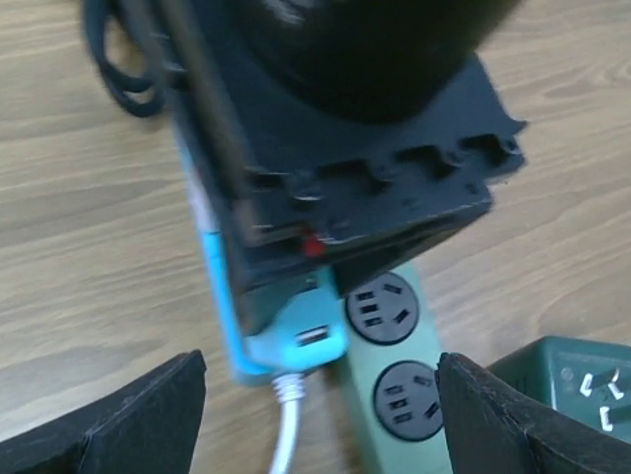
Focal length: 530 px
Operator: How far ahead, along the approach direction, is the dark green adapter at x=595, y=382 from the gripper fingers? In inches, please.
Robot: Approximately 1.4 in.
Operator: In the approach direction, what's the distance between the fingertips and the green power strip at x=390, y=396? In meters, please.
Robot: 0.034 m.
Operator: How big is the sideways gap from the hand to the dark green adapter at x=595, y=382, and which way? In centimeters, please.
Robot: 11.5 cm to the right to line up with the dark green adapter at x=595, y=382.
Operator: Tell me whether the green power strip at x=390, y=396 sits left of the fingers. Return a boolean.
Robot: false
